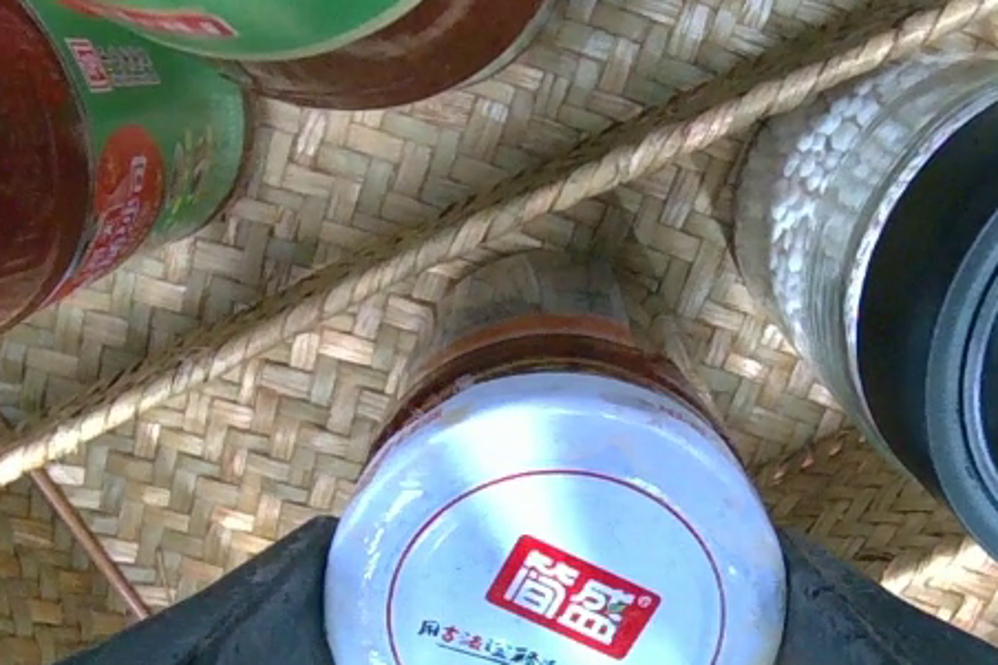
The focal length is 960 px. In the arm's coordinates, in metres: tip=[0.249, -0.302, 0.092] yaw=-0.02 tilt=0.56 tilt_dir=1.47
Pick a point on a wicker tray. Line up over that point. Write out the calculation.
Wicker tray: pixel (18, 546)
Where the gripper would land: (551, 539)
Offset right in the image ~ -0.115 m
Offset up in the image ~ -0.025 m
Image right, in the arm's axes = (cos(yaw), sin(yaw)) = (cos(-0.02), sin(-0.02)) = (1.000, -0.020)
Image up, in the arm's axes = (-sin(yaw), cos(yaw)) = (0.020, 1.000)
Move = offset right * image right + offset up * image up = -0.115 * (1.000, -0.020) + (-0.025) * (0.020, 1.000) = (-0.116, -0.023) m
New position = tip + move = (0.249, -0.302) + (-0.116, -0.023) = (0.133, -0.325) m
Length of the move = sqrt((-0.116)**2 + (-0.023)**2) = 0.118 m
Already lined up (within 0.02 m)? 0.118 >= 0.02, so no
